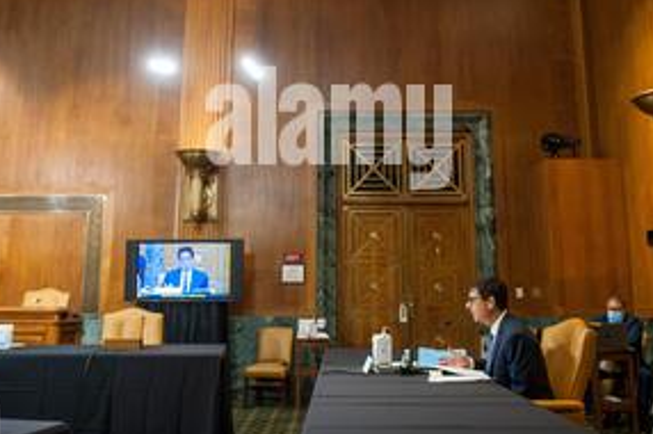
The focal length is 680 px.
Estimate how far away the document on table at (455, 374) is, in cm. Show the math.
Edges: (427, 378), (489, 377)
Real size ≈ 30.0 cm
Apparent size = sqrt((489 - 427)^2 + (378 - 377)^2) = 62 px
Distance = focal length * real size / apparent size = 680 * 30.0 / 62 = 329.0 cm
